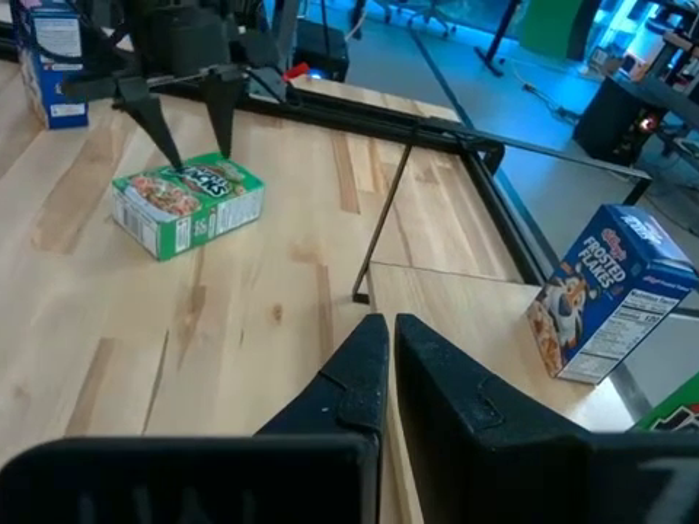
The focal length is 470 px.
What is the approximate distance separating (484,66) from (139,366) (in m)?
4.807

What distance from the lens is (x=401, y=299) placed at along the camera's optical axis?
1.284 ft

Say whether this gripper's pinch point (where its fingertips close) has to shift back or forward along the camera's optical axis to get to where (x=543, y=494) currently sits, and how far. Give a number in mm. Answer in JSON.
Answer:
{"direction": "back", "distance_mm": 69}

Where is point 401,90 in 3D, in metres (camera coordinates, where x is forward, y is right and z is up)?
(3.351, 0.369, 1.218)

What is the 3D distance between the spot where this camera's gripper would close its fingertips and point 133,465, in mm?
80

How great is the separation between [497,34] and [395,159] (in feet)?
14.854

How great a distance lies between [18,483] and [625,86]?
155.21 inches

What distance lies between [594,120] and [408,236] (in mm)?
3506

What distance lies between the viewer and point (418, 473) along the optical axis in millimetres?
83

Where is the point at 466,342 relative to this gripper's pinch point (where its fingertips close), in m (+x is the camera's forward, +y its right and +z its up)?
(0.264, 0.081, -0.046)

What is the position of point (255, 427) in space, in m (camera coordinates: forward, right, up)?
(0.322, -0.064, -0.112)

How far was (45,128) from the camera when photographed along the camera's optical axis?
514mm

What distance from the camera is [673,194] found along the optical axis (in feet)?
10.640

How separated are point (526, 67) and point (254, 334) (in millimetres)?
4996

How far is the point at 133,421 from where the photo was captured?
0.303 m

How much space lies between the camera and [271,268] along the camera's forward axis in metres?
0.441

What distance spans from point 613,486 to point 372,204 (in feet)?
1.782

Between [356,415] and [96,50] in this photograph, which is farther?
[96,50]

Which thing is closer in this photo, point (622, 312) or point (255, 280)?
point (622, 312)

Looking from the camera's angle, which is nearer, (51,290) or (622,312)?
(622,312)

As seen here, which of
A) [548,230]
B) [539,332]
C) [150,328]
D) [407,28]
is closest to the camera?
[150,328]

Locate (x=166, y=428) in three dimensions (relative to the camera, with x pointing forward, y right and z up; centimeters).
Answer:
(30.6, -11.8, -10.7)

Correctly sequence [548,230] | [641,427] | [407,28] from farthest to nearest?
[407,28] → [548,230] → [641,427]

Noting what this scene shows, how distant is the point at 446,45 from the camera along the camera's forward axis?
185.18 inches

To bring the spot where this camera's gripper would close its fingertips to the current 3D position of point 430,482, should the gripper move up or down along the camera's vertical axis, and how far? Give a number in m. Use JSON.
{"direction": "down", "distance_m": 0.018}

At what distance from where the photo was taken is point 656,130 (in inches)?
127.35

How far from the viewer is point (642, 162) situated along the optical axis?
140.65 inches
